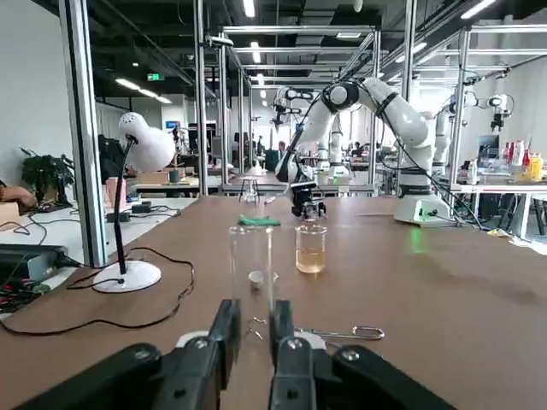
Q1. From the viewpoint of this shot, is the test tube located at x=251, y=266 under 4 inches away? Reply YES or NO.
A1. NO

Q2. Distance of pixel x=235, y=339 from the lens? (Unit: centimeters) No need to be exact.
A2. That's 14 centimeters.

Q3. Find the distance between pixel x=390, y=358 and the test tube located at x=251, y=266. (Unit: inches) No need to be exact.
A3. About 16 inches, straight-line.

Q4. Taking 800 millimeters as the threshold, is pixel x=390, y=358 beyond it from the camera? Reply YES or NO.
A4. NO

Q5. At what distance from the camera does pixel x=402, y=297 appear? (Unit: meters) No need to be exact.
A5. 0.64 meters.

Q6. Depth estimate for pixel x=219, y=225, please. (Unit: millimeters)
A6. It's 1256 millimeters away.

